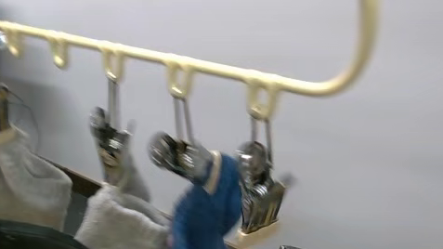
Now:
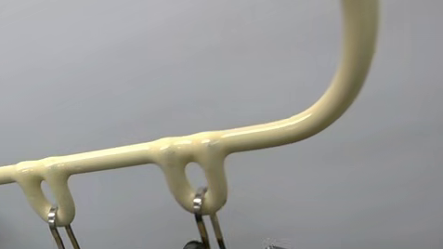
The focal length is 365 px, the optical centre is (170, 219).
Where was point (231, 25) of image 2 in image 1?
out of view
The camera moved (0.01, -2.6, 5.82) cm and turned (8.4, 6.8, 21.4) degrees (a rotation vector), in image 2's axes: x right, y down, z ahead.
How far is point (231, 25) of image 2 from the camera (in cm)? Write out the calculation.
In image 1: out of view, so can't triangulate
Depth by eye ≈ 65.5 cm
